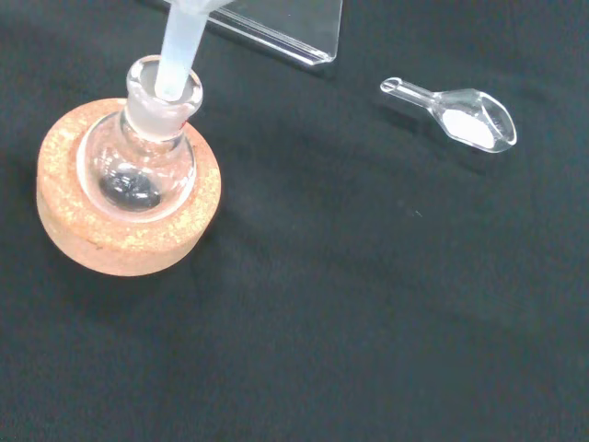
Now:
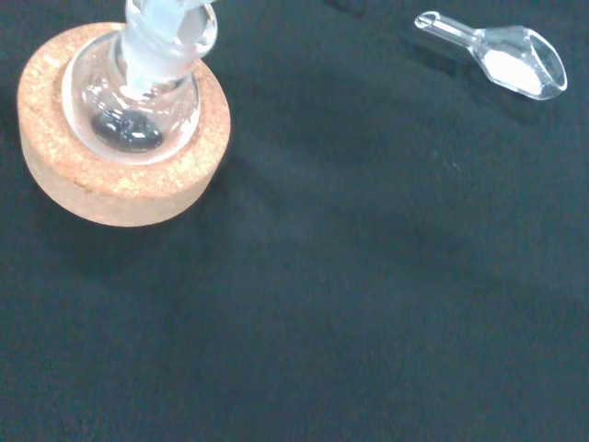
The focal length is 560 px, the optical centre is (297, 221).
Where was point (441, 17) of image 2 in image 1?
[403, 82]
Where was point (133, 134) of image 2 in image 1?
[137, 195]
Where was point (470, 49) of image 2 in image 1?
[430, 109]
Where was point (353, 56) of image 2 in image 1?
[327, 118]
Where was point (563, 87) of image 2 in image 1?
[513, 142]
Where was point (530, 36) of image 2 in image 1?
[482, 98]
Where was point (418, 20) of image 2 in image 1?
[383, 85]
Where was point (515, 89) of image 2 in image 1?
[471, 144]
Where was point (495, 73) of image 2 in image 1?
[452, 130]
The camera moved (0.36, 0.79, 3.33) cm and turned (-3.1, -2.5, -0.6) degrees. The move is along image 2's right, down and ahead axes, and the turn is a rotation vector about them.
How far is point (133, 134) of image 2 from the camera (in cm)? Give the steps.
In image 1: (137, 195)
Lens distortion: small
Corrected for the turn = (137, 195) rotated by (3.1, 2.5, 0.6) degrees = (163, 163)
Shift in x = 163 - 133 = 30 px
Pixels from centre = 163 - 297 = -134 px
Depth = (focal length * move right - pixels from centre * move ahead) / shift = (560 * 0.36 - (-134) * 3.33) / 30 = (201.6 - (-446.22)) / 30 = 647.82 / 30 = 21.6 cm
